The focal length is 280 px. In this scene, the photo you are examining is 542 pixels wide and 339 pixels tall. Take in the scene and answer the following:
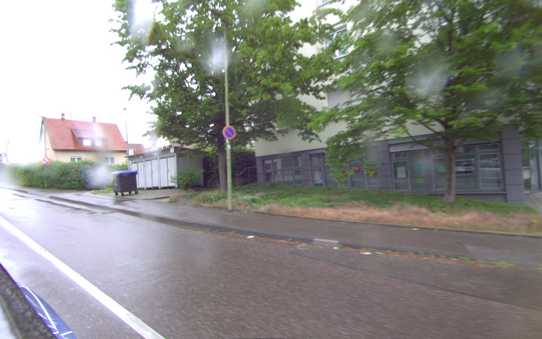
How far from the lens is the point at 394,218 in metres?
6.65

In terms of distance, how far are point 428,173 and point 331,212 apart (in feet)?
19.5

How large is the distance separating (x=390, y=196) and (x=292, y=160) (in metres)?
5.86

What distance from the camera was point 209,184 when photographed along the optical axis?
1698 cm

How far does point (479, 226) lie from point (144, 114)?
11977 millimetres

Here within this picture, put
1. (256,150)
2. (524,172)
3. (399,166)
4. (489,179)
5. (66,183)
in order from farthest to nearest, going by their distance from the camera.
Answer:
(66,183), (256,150), (399,166), (489,179), (524,172)

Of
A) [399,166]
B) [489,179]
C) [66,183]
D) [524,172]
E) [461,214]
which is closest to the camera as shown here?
[461,214]

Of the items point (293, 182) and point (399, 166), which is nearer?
point (399, 166)

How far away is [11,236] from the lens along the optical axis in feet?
22.1

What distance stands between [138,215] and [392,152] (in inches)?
395

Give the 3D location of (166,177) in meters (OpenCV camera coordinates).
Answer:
(-5.77, 0.50, 16.14)

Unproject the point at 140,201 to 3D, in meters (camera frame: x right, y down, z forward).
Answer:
(-5.86, 1.47, 13.06)

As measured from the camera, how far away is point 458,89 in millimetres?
6268

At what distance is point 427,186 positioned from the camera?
36.1 feet

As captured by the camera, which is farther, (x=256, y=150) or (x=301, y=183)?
(x=256, y=150)

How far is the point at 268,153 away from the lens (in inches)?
622

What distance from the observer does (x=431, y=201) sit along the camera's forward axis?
875 cm

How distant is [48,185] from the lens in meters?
24.2

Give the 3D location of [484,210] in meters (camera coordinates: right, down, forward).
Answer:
(5.36, 1.01, 6.93)

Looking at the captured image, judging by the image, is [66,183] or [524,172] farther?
[66,183]

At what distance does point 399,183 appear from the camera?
11.8 metres

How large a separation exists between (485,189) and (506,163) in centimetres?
104

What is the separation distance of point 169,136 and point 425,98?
1013cm
